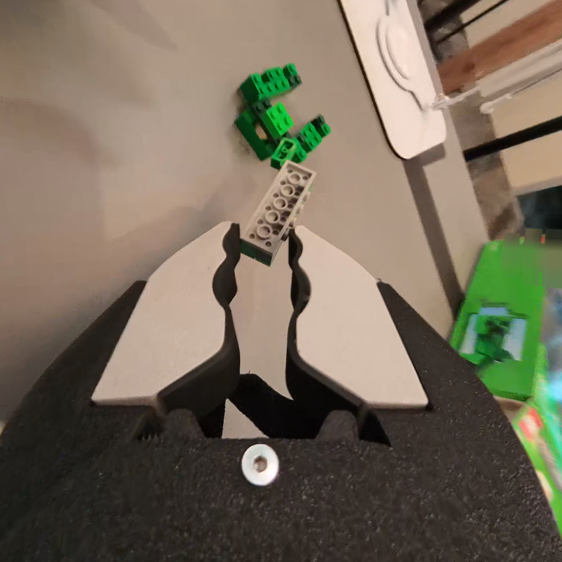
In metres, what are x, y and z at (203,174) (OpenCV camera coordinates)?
(-0.046, -0.064, 0.176)

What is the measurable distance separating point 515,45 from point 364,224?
7.526ft

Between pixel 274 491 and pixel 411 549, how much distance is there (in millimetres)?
19

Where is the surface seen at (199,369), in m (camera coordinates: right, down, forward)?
(-0.018, 0.019, 0.069)

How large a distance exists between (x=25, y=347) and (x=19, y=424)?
81mm

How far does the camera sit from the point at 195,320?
81 mm

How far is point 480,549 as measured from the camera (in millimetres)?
47

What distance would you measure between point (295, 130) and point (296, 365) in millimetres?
208

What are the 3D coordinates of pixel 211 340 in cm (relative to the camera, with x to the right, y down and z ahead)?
(-1.7, 1.4, 7.6)

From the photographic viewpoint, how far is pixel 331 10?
27.6 centimetres

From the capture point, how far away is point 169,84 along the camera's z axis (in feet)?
0.54

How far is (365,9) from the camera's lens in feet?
1.01

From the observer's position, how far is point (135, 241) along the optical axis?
0.15 metres

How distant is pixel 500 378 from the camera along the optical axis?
0.29 meters

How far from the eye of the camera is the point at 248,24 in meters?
0.21

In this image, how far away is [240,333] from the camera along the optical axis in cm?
18.6

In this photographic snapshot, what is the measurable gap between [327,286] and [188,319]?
0.04 m

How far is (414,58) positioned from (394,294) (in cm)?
40.1
